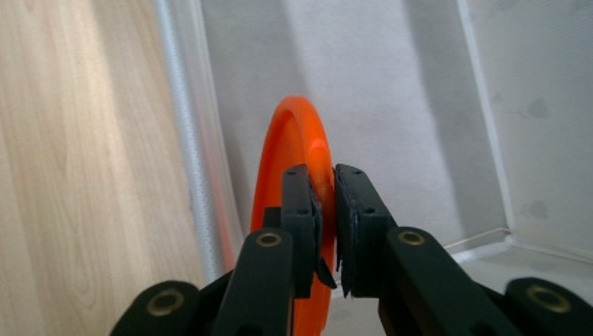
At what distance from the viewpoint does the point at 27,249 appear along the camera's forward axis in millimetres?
253

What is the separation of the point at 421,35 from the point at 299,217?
29.4cm

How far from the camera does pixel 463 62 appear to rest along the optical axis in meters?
0.30

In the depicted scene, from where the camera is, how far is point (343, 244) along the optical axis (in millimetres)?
85

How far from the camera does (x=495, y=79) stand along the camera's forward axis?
293 mm

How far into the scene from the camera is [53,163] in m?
0.26

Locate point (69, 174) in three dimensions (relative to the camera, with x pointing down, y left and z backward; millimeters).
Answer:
(6, 195, -260)

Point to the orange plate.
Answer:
(290, 160)

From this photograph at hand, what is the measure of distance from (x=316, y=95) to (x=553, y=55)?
0.635ft

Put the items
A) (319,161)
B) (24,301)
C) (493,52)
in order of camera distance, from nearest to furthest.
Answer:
(319,161) < (24,301) < (493,52)

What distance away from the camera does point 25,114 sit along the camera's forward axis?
25.7 cm

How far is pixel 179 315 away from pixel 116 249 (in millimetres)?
254

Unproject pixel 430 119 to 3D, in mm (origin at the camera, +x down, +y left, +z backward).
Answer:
(-47, -132, -299)

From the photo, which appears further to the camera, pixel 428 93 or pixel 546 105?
pixel 428 93

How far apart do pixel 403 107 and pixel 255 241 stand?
0.27 m

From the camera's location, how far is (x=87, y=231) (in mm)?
260

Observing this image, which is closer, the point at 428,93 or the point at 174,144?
the point at 174,144

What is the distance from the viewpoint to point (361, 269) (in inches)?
3.12
